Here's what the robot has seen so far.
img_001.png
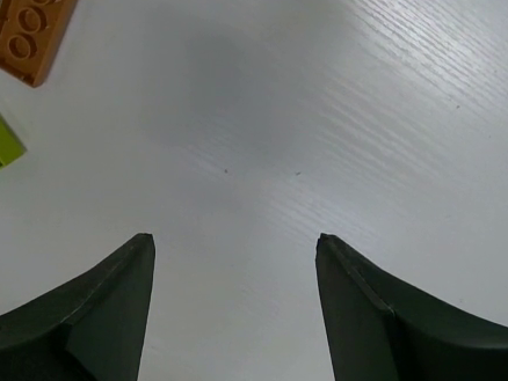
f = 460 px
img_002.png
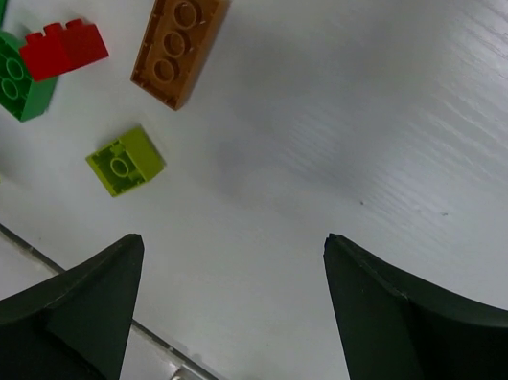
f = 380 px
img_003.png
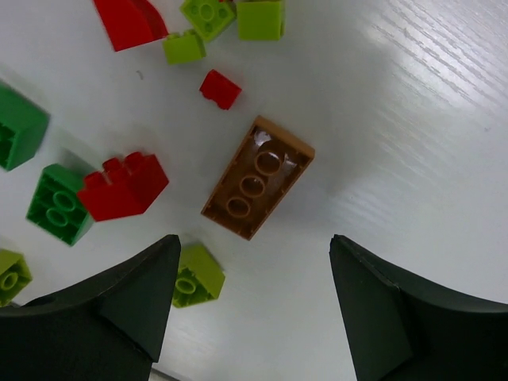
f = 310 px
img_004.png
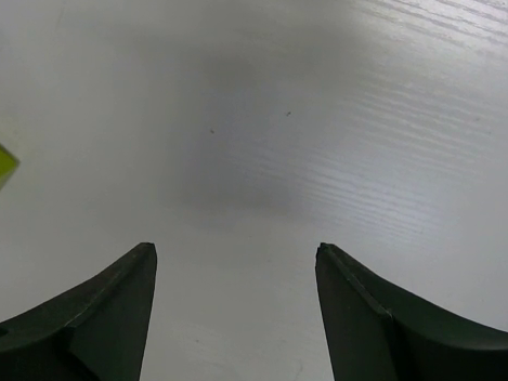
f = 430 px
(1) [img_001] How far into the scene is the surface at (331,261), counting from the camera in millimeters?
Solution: Roughly 126 millimeters.
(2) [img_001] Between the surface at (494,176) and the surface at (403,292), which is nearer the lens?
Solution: The surface at (403,292) is the nearer one.
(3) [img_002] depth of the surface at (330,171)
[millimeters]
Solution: It's about 206 millimeters away.
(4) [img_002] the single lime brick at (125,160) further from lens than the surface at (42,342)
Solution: yes
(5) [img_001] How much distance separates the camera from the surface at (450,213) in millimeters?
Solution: Depth: 262 millimeters.
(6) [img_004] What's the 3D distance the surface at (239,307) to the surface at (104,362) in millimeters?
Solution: About 190 millimeters.
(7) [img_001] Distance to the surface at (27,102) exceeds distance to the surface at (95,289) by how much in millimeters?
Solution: That's about 163 millimeters.
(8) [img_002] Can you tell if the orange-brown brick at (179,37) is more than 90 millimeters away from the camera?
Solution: yes
